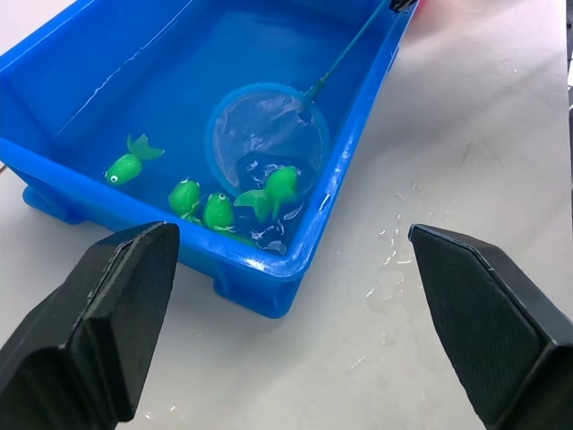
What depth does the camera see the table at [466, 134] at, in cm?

~28.9 cm

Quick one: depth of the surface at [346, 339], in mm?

~199 mm

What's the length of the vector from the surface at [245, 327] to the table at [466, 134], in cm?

~23.5 cm

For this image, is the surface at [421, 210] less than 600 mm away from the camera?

Yes

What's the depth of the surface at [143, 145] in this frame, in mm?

~223 mm

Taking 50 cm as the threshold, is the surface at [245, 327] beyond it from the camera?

No

